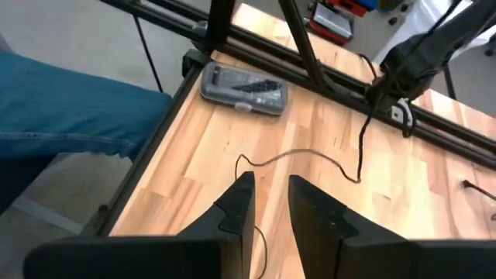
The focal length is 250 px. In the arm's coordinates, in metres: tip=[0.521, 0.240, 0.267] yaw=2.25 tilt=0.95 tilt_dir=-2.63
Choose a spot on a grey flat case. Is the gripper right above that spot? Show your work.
Grey flat case: pixel (244, 87)
Where the gripper would land: (210, 261)
Error right in the image: about 0.031 m
Error up in the image: about 0.273 m
Image right, in the arm's axes = (cos(yaw), sin(yaw)) = (cos(2.25), sin(2.25)) = (-0.628, 0.778)
Image up, in the arm's axes = (-sin(yaw), cos(yaw)) = (-0.778, -0.628)
Move = error right * image right + error up * image up = 0.031 * (-0.628, 0.778) + 0.273 * (-0.778, -0.628) = (-0.232, -0.147) m
Target = tip + move = (0.521, 0.240) + (-0.232, -0.147) = (0.289, 0.093) m
Length of the move = sqrt((-0.232)^2 + (-0.147)^2) = 0.275 m
Lined up (within 0.02 m)? 0.275 >= 0.02, so no
